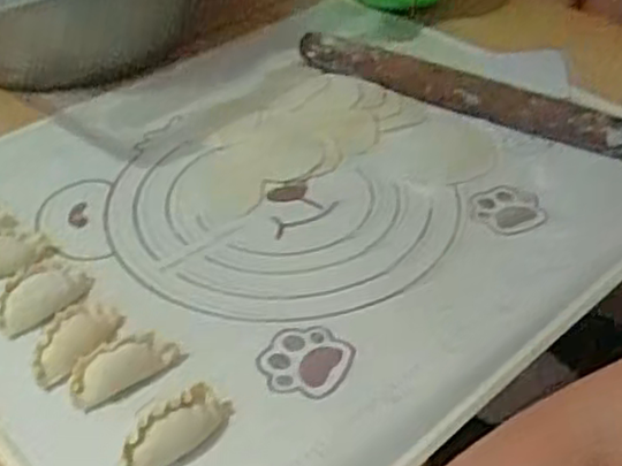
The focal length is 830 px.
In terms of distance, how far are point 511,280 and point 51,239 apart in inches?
11.17

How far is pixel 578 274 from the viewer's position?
50.3 cm

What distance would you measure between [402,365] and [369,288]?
6.3 centimetres

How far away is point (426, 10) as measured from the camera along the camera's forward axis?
0.80 meters

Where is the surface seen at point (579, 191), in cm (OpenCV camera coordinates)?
(18.0, -2.8, 55.6)

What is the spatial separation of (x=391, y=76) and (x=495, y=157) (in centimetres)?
11.2

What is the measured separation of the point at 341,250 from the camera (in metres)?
0.52

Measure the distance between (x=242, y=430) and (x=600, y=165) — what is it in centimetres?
31.9

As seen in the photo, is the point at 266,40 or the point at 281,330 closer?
the point at 281,330

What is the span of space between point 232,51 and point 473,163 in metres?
0.23

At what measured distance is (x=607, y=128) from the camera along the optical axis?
0.59 m

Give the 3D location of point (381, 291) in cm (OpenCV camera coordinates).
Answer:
(4.2, 3.5, 49.2)

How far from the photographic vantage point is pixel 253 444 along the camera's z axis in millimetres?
403

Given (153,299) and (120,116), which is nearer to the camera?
(153,299)

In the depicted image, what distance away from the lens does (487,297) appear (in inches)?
19.21

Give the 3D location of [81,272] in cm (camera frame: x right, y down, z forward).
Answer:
(-13.5, 2.3, 49.1)

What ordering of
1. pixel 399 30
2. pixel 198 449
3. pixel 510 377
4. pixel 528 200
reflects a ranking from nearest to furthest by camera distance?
pixel 198 449
pixel 510 377
pixel 528 200
pixel 399 30

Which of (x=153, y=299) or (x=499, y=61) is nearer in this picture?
(x=153, y=299)

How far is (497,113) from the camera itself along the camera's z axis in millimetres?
622

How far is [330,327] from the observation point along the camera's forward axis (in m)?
0.47

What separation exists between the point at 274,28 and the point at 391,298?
33.8 cm

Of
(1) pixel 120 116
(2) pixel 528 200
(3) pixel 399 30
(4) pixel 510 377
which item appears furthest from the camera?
(3) pixel 399 30

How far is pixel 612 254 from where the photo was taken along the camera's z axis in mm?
517
